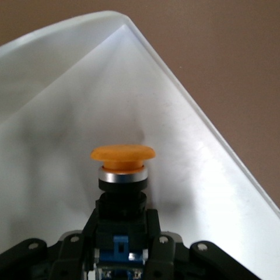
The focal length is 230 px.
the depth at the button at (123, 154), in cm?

approx. 12.8 centimeters

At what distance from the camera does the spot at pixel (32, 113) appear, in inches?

approx. 6.7 inches

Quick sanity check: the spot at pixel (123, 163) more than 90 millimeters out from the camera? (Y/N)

Y

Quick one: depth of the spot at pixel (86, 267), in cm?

approx. 11.4 centimeters

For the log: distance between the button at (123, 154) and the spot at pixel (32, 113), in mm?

approx. 89 millimeters

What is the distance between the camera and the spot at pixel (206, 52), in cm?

approx. 36.6 centimeters

